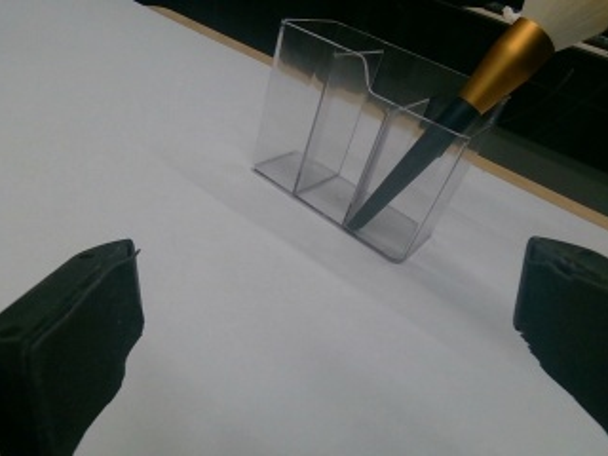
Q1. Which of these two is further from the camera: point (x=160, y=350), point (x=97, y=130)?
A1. point (x=97, y=130)

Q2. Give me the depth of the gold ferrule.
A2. 8.5 inches

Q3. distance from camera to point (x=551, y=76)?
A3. 59.3 inches

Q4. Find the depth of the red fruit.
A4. no red fruit in view

